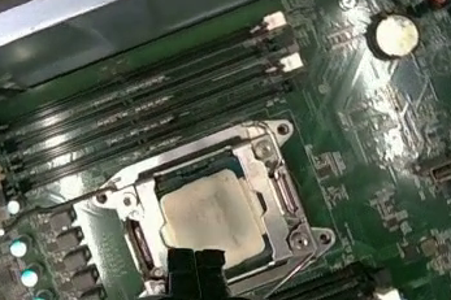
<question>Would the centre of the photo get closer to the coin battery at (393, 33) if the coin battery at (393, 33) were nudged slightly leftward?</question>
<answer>yes</answer>
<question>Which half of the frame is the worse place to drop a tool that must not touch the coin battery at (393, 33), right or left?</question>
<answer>right</answer>
